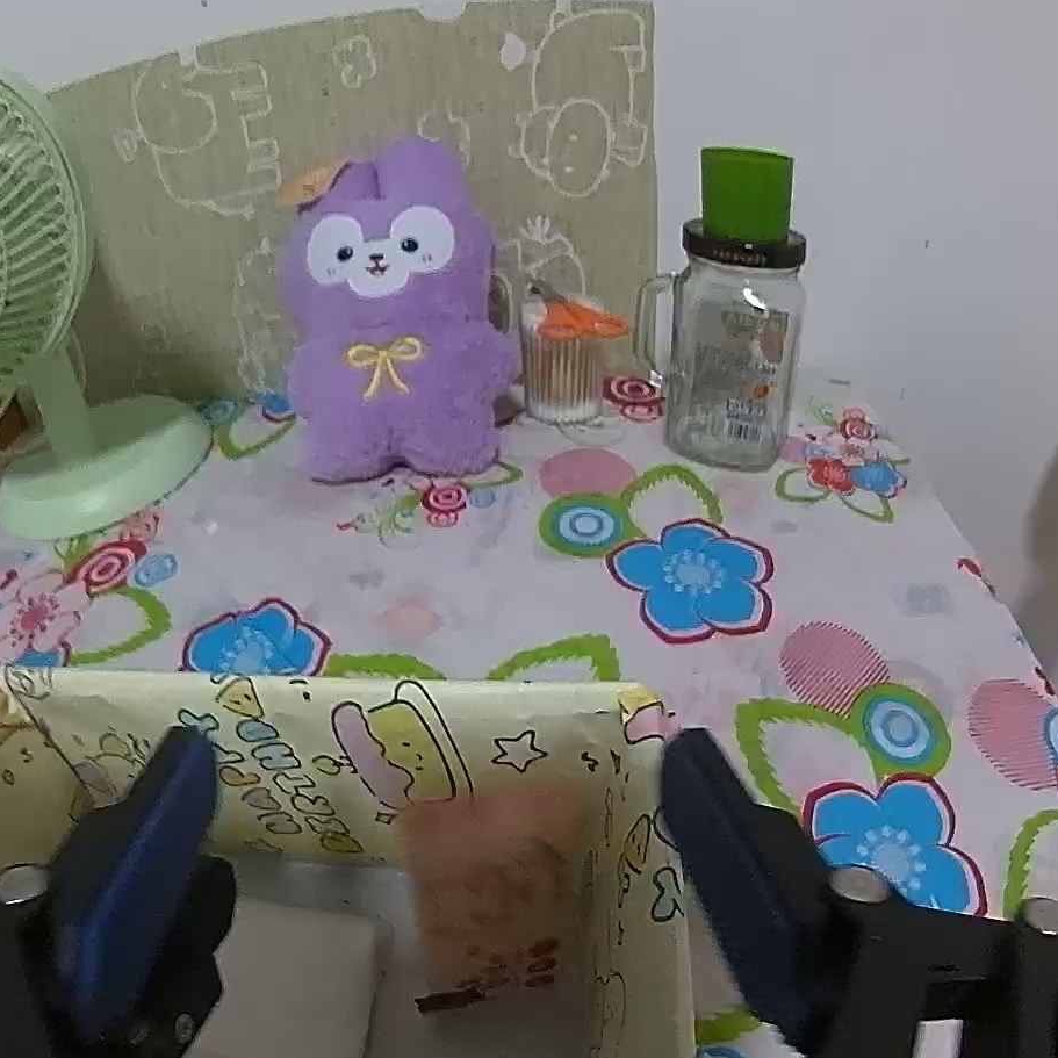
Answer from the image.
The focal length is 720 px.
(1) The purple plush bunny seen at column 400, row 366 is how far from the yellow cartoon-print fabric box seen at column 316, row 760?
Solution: 26.6 cm
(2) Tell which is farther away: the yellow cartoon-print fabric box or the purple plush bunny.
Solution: The purple plush bunny
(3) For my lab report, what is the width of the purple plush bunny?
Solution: 11.9 cm
